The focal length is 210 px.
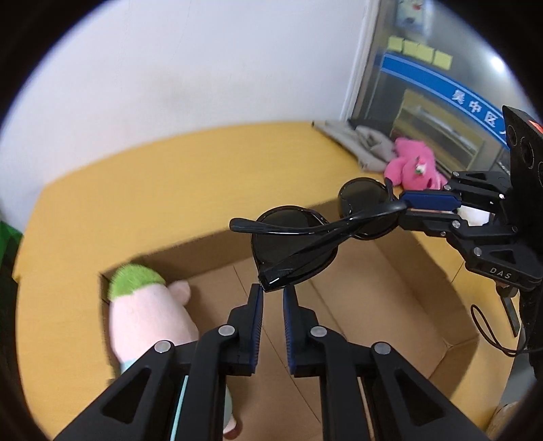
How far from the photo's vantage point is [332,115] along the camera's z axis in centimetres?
83.6

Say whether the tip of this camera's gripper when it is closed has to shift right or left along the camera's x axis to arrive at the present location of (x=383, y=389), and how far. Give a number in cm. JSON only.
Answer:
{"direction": "right", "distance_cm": 3.3}

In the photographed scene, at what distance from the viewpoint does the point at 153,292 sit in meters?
0.168

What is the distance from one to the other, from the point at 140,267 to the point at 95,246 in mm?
228

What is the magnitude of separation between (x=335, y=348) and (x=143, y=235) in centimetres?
36.6

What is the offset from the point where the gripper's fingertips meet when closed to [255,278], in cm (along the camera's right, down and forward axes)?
(-2.5, 2.8, 16.1)

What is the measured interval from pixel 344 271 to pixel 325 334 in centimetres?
26.7

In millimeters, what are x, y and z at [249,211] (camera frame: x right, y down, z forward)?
(-44, -42, 392)

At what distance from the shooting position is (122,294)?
0.150 m

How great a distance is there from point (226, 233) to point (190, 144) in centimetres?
44.6

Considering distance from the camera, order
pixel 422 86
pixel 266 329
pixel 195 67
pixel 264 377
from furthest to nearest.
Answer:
pixel 422 86 → pixel 195 67 → pixel 266 329 → pixel 264 377

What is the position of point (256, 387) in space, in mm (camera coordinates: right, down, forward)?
(-20, 180, 196)

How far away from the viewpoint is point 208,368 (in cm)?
5.1

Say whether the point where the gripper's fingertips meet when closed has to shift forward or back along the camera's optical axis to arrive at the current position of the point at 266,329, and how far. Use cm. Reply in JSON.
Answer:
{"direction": "forward", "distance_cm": 11.7}

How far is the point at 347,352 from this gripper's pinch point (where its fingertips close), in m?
0.075

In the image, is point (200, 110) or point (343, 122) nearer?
point (200, 110)

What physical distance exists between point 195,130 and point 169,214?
42.9cm

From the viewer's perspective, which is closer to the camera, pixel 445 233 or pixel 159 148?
pixel 445 233

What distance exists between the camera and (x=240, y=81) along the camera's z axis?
22.15 inches

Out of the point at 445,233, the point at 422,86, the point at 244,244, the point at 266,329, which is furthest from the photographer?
the point at 422,86

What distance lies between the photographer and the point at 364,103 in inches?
31.65

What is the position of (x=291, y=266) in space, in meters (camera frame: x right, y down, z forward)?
(0.010, 0.019, 0.122)

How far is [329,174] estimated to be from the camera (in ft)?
1.713

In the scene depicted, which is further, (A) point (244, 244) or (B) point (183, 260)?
(A) point (244, 244)

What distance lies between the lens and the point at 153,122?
529 millimetres

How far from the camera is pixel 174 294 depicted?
0.216m

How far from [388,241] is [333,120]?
2.137ft
